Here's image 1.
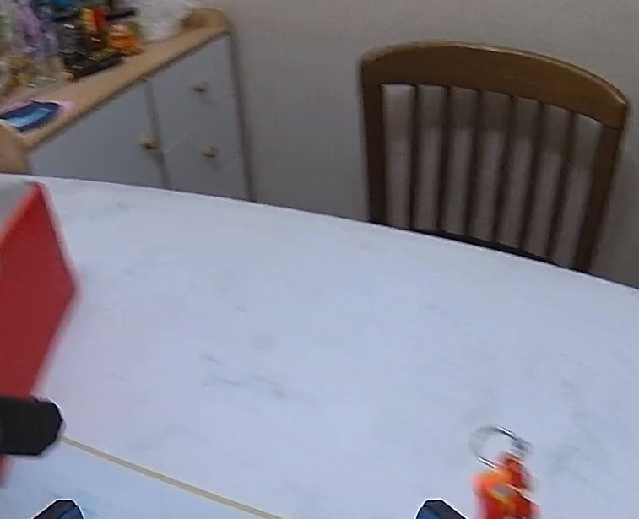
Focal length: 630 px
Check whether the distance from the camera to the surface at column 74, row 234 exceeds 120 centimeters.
Nope.
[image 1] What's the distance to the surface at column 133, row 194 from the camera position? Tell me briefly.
Around 66.4 centimeters.
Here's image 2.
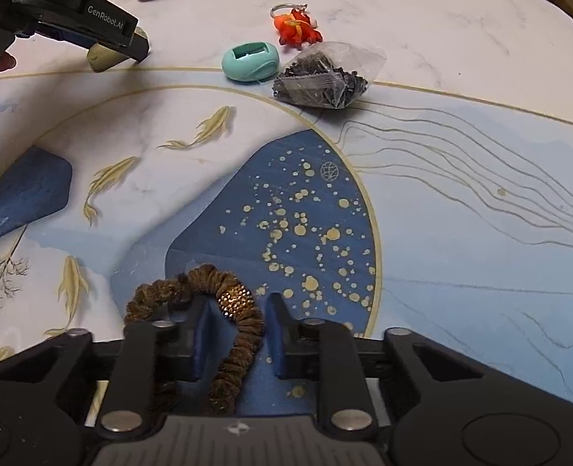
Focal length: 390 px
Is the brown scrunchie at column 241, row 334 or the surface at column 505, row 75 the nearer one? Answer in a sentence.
The brown scrunchie at column 241, row 334 is the nearer one.
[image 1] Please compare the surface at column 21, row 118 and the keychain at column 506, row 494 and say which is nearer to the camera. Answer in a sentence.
The keychain at column 506, row 494 is nearer.
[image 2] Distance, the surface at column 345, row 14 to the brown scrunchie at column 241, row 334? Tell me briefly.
roughly 29.7 centimeters
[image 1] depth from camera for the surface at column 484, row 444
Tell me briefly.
37.5 centimeters, roughly.
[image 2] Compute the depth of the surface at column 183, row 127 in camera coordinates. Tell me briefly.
Somewhere near 23.8 centimeters.
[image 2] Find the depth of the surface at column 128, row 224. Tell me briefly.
Somewhere near 20.1 centimeters.
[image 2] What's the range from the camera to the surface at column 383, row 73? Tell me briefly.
Close to 27.0 centimeters.
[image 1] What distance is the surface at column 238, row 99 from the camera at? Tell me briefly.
Looks like 131.0 centimeters.
